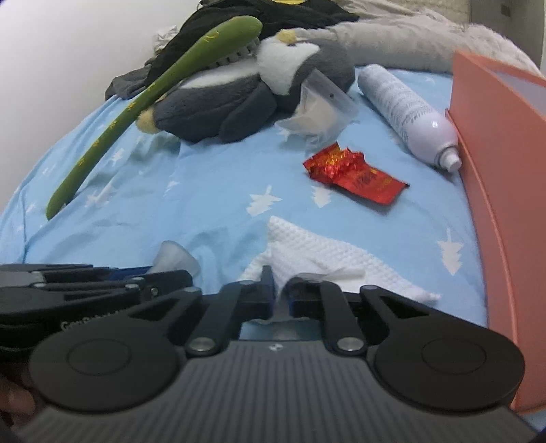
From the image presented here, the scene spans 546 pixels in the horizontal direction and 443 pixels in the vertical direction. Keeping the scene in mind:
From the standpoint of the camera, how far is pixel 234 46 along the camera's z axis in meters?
0.278

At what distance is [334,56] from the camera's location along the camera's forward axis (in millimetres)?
288

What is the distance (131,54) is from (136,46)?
76 millimetres

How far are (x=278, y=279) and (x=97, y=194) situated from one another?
1.028 ft

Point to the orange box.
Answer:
(495,147)

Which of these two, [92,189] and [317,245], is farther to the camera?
[92,189]

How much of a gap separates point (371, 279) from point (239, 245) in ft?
0.364

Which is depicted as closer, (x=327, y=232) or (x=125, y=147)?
(x=327, y=232)

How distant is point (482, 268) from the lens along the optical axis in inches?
5.67

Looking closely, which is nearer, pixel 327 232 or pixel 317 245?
pixel 317 245

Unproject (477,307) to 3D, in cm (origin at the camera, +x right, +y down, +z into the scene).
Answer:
(14.1, 6.8, 12.8)

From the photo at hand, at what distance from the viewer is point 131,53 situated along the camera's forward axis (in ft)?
4.138

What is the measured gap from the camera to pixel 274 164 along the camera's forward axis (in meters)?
0.273

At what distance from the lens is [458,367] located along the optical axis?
1.53 inches

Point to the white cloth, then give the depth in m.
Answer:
[328, 259], 0.130 m

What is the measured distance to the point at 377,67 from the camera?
320mm

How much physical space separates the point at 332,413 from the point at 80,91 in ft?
5.379

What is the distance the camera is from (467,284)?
0.465ft

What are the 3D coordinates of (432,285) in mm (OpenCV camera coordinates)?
(108, 53, 149)
